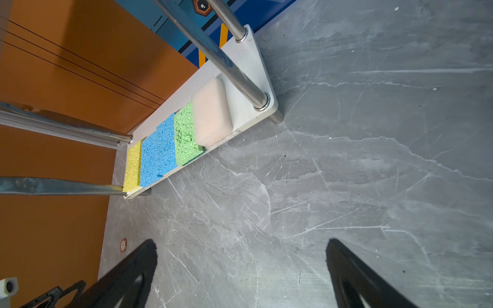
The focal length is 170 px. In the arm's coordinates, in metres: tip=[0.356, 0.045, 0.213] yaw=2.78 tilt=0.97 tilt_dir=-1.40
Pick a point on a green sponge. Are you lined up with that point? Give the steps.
Green sponge: pixel (189, 150)
Where the gripper would land if lowered vertically: (321, 224)
Error right in the picture ≈ -0.202 m
Error up in the picture ≈ 0.122 m
Picture right, in the arm's axes = (cos(yaw), sin(yaw)) = (cos(2.78), sin(2.78)) = (-0.935, 0.354)
Picture up, in the arm's axes = (-sin(yaw), cos(yaw)) = (-0.354, -0.935)
Move = error right · picture right + error up · picture up = -0.202 · (-0.935, 0.354) + 0.122 · (-0.354, -0.935) = (0.146, -0.186) m
Goal = tip + move = (0.356, 0.045) + (0.146, -0.186) = (0.502, -0.141) m
Length of the move = √(0.146² + (-0.186)²) = 0.236 m
Lined up (within 0.02 m)? 0.236 ≥ 0.02, so no
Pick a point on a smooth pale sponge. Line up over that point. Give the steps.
Smooth pale sponge: pixel (213, 124)
Where the gripper would land if lowered vertically: (321, 224)
Error right in the picture ≈ -0.134 m
Error up in the picture ≈ 0.151 m
Picture right, in the arm's axes = (cos(yaw), sin(yaw)) = (cos(2.78), sin(2.78)) = (-0.935, 0.354)
Picture up, in the arm's axes = (-sin(yaw), cos(yaw)) = (-0.354, -0.935)
Move = error right · picture right + error up · picture up = -0.134 · (-0.935, 0.354) + 0.151 · (-0.354, -0.935) = (0.072, -0.189) m
Goal = tip + move = (0.356, 0.045) + (0.072, -0.189) = (0.428, -0.144) m
Length of the move = √(0.072² + (-0.189)²) = 0.202 m
Lined up to begin with (within 0.02 m)? 0.202 ≥ 0.02, so no
